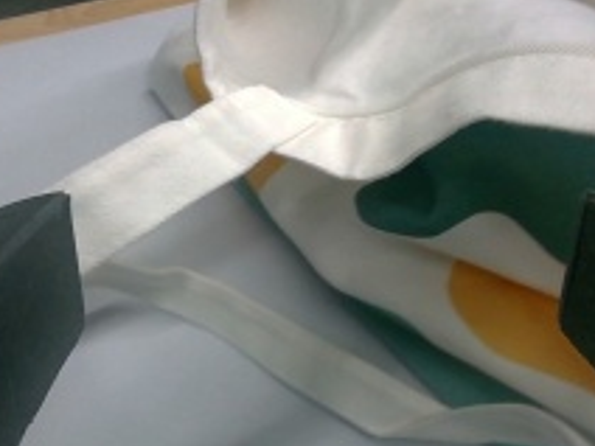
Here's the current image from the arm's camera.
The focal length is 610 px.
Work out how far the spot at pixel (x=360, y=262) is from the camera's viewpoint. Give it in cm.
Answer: Depth: 25.2 cm.
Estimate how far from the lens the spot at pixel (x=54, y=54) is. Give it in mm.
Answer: Depth: 385 mm.
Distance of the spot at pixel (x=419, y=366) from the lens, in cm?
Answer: Approximately 25.7 cm.
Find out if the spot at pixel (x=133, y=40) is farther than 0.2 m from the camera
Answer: yes
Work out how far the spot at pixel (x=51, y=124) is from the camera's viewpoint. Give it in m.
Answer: About 0.338 m from the camera.
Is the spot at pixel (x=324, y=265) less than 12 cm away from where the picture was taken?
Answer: no
